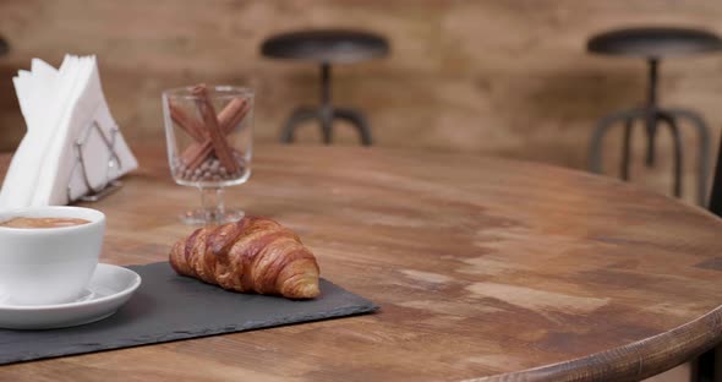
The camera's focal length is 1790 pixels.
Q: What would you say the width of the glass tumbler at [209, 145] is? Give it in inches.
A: roughly 3.2 inches
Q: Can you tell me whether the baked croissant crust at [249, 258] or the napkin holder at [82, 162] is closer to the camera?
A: the baked croissant crust
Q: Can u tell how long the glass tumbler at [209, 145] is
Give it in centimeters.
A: roughly 13.4 centimeters
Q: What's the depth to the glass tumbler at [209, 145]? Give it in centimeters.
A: roughly 174.5 centimeters
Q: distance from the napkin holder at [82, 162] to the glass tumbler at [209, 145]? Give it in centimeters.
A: roughly 13.4 centimeters
